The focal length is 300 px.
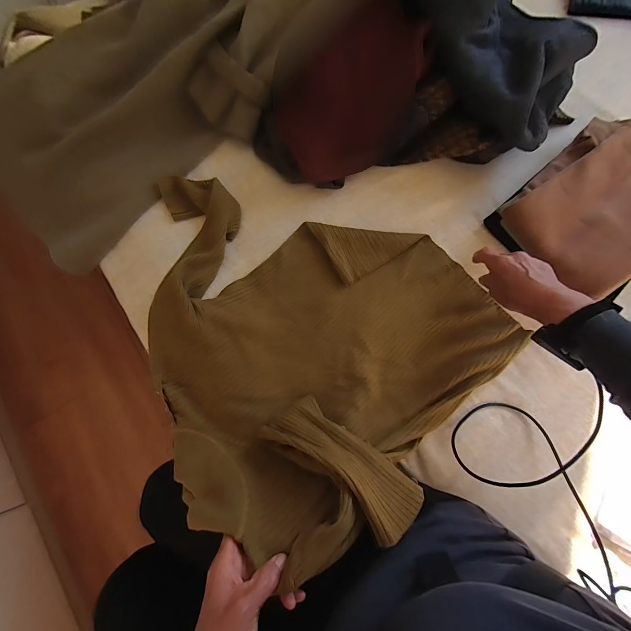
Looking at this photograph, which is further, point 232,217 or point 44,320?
point 44,320

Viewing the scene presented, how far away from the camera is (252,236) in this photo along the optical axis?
21.92 inches

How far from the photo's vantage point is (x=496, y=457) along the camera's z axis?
474mm

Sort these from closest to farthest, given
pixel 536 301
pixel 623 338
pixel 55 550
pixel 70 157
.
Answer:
pixel 623 338 → pixel 536 301 → pixel 70 157 → pixel 55 550

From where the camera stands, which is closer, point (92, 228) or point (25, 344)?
point (92, 228)

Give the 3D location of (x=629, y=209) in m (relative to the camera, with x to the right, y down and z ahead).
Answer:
(0.511, -0.173, 0.493)

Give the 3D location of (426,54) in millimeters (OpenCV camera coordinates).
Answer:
(178, -417, 484)

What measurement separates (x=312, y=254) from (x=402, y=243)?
159 mm

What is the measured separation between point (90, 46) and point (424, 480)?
36.93 inches

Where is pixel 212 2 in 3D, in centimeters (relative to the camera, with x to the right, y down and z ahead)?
(-18.5, -56.5, 54.7)

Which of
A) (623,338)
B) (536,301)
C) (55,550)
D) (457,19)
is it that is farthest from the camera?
(55,550)

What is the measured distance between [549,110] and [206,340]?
707mm

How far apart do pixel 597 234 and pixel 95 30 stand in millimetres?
923

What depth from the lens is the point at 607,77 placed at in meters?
0.595

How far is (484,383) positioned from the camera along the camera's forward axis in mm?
497

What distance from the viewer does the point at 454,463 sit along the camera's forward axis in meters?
0.470

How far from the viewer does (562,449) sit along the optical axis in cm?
47.1

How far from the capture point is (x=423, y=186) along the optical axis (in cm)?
57.3

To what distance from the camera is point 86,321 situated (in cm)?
104.5

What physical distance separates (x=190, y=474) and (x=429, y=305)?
46.1 centimetres

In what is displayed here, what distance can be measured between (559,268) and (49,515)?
1383mm

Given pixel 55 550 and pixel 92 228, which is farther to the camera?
pixel 55 550

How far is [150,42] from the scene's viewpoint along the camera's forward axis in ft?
1.839
